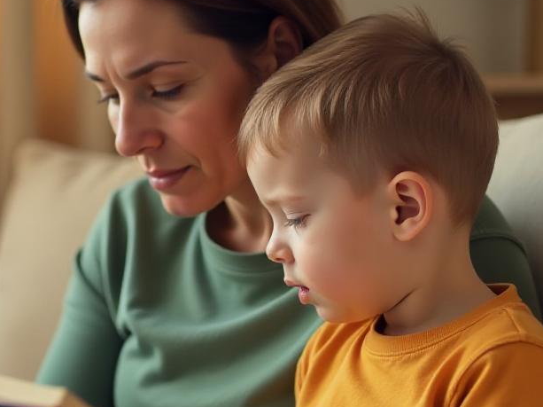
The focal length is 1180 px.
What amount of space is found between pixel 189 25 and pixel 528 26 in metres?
1.81

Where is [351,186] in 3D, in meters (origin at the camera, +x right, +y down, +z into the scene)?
(0.07, -0.01, 1.05)

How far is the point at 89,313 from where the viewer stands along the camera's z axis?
4.77ft

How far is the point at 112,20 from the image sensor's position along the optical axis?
1.30 meters

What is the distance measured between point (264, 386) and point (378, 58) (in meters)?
0.38

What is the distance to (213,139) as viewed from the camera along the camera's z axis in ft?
4.33

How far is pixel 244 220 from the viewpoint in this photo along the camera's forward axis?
1437 mm

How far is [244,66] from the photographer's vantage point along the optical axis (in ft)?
4.38

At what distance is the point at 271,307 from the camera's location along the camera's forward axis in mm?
1308

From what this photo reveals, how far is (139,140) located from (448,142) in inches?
15.4

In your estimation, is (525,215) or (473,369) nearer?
(473,369)

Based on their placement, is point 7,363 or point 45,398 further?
point 7,363

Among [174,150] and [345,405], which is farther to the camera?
[174,150]

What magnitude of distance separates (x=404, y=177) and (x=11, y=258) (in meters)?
0.98

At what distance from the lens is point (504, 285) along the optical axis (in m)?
1.12

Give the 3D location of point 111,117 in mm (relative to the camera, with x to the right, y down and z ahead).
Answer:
(-188, -101, 1377)

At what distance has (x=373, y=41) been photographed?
1116mm

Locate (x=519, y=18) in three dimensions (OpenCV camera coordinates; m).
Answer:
(0.64, -0.48, 3.14)

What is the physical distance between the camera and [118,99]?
4.44 feet

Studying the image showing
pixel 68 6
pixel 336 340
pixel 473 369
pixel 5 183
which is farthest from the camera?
pixel 5 183

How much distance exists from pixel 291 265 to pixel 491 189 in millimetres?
400

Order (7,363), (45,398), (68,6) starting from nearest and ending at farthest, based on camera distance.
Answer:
1. (45,398)
2. (68,6)
3. (7,363)

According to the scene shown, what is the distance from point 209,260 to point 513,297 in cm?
44
